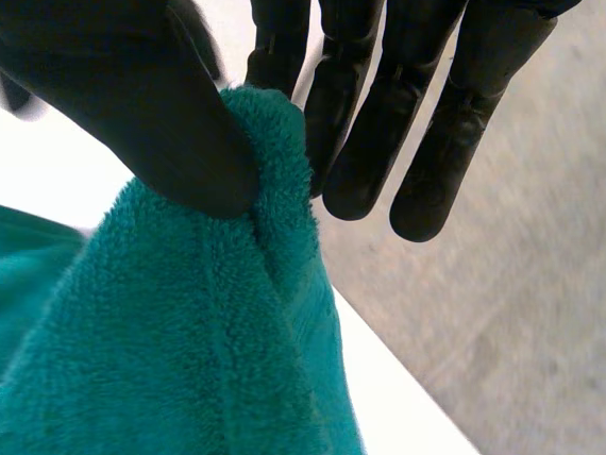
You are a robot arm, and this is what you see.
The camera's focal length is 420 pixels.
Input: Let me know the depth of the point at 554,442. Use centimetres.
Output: 50.8
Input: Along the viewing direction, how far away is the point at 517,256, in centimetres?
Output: 56.2
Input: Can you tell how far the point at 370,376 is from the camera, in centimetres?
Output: 56.7
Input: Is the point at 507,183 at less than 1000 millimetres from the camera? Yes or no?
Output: yes
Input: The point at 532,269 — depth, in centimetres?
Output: 54.9
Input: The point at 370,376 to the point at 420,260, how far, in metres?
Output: 0.194
